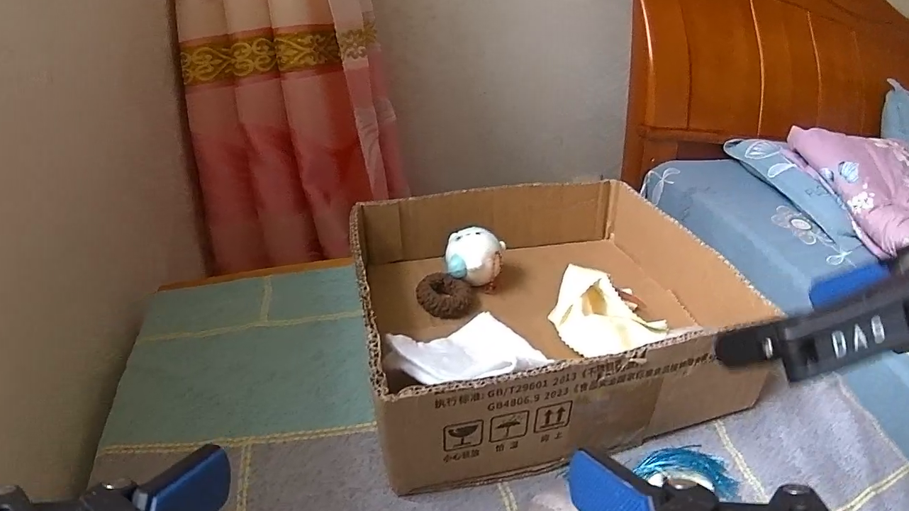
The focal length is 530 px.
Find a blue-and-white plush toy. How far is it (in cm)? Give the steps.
Location: (474, 254)
Edge pixels: (446, 248), (501, 262)
Size in the image = sqrt((501 - 446)^2 + (262 - 248)^2) = 57 px
Real size ≈ 4.5 cm
Depth = focal length * real size / size in the image = 530 * 4.5 / 57 = 41.8 cm
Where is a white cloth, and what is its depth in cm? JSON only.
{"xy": [482, 350], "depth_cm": 34.0}
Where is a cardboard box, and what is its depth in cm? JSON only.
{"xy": [462, 433], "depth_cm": 25.7}
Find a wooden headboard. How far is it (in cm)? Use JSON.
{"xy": [754, 40], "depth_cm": 94.6}
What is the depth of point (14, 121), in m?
0.260
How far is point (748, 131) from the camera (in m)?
1.040
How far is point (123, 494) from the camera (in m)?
0.093
